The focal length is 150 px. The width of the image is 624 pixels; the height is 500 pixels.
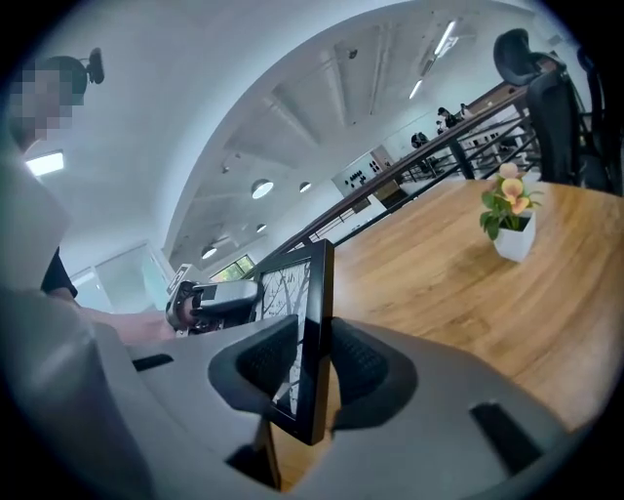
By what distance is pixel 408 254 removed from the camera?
381 millimetres

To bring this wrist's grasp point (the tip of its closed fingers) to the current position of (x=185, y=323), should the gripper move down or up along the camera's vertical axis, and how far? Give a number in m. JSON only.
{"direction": "down", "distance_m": 0.046}

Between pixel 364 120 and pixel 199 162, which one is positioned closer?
pixel 199 162

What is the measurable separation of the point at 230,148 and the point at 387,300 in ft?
12.51

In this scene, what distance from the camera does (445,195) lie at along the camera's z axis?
0.50m

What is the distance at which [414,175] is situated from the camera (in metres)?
3.80

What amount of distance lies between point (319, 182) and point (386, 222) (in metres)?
5.60

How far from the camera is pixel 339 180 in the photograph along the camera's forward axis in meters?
5.88

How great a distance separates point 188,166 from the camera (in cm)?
108.4

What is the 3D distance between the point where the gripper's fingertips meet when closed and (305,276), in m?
0.03

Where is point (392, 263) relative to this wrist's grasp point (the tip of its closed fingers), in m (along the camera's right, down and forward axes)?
(0.236, -0.001, 0.293)

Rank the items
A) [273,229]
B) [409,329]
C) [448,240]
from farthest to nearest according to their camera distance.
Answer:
[273,229], [448,240], [409,329]

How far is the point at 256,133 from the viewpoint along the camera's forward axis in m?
2.73

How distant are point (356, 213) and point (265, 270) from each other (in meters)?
6.11

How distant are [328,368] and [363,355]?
4.4cm

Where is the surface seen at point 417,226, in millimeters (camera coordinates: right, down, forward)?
(377, -70, 468)

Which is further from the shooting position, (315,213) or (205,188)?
(315,213)

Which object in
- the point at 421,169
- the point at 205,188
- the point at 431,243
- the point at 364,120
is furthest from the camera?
the point at 364,120

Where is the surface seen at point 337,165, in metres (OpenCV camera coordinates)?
(0.920, -3.116, 5.287)

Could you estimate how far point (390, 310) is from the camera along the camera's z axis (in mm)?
265

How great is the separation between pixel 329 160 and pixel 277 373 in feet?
20.24

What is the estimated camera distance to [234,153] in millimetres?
2745

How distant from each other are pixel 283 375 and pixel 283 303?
0.06 meters

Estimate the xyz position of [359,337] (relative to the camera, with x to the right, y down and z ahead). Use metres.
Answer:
(0.025, 0.052, 0.073)

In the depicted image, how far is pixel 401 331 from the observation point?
0.684 ft

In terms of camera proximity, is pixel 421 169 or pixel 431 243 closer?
pixel 431 243

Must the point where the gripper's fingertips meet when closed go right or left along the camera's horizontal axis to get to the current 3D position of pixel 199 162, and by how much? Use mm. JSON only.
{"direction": "left", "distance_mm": 1091}
